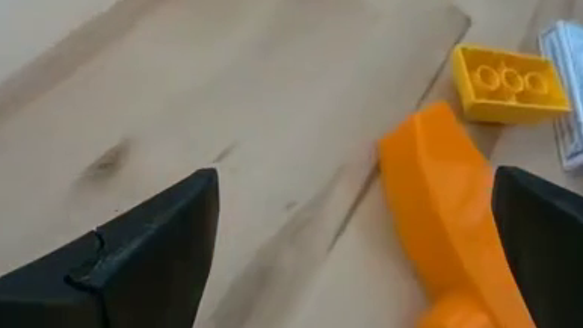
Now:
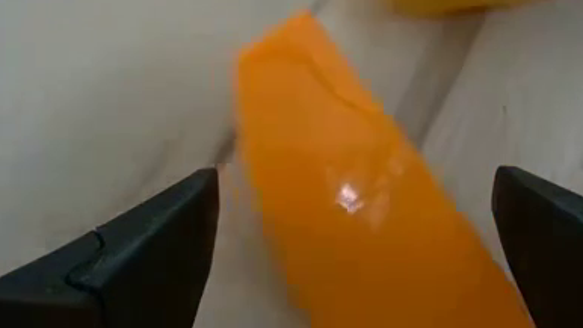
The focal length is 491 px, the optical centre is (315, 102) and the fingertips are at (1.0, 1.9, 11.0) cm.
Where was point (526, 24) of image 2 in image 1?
[521, 139]
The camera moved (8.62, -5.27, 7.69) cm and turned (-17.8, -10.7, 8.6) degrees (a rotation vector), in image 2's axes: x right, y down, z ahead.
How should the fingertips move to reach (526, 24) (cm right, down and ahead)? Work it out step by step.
Same point in image 1: (521, 139)
Lens distortion: small
Corrected for the turn = (521, 139) rotated by (17.8, 10.7, -8.6) degrees = (642, -64)
Disparity in x = 642 − 526 = 116 px
Pixels from centre = 642 − 315 = 327 px
Depth = (focal length × move right − pixels from centre × move ahead) ÷ disparity = (491 × 8.62 − 327 × 7.69) ÷ 116 = (4232.42 − 2514.63) ÷ 116 = 1717.79 ÷ 116 = 14.8 cm
Right of the camera = (x − centre x) × depth ÷ focal length = (526 − 315) × 14.8 ÷ 491 = 6.4 cm
Down from the camera = (y − centre y) × depth ÷ focal length = (24 − 102) × 14.8 ÷ 491 = -2.4 cm
Offset = (right, down, depth) − fingertips = (6.4, -2.4, 14.8) − (1.0, 1.9, 11.0) = (5.4, -4.3, 3.8) cm
Between the fingers? no
